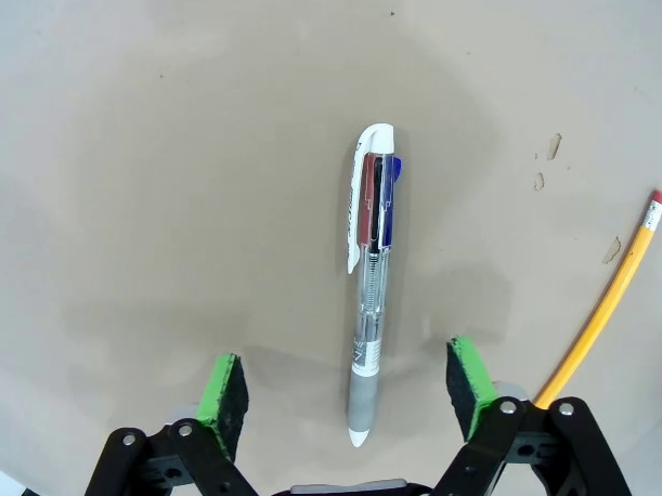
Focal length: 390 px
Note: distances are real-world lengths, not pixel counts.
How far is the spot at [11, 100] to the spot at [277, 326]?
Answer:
146 millimetres
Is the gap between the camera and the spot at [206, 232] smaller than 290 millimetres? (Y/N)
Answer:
Y
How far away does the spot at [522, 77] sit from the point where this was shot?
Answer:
113 millimetres
